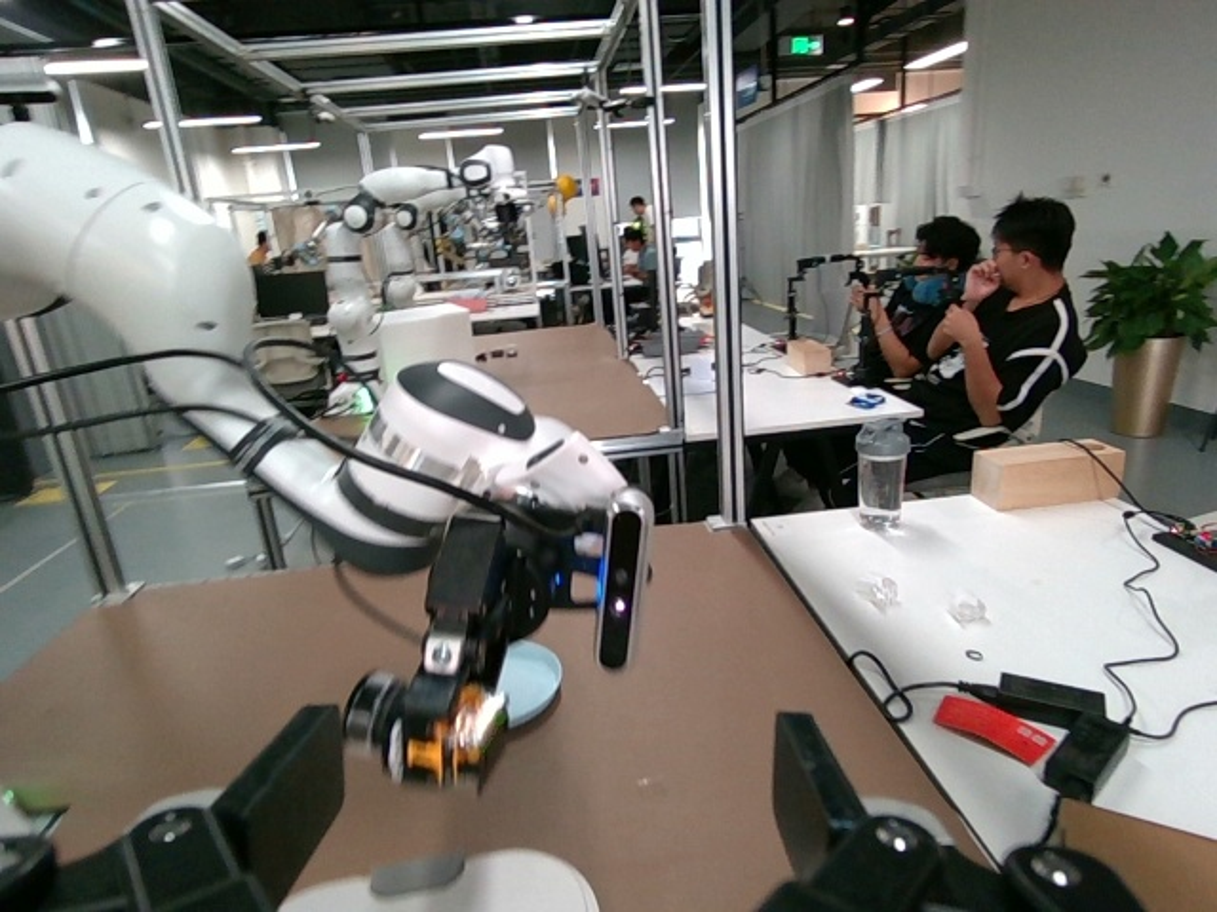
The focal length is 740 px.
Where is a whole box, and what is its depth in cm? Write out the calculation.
Location: (1037, 474)
Endpoints: (973, 481), (1122, 466)
Apparent size = sqrt((1122 - 973)^2 + (481 - 466)^2) = 150 px
Real size ≈ 26.6 cm
Distance from the camera = focal length * real size / apparent size = 740 * 26.6 / 150 = 131.2 cm
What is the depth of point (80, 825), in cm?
79.3
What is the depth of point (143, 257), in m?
0.48
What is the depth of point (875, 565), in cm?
120.8
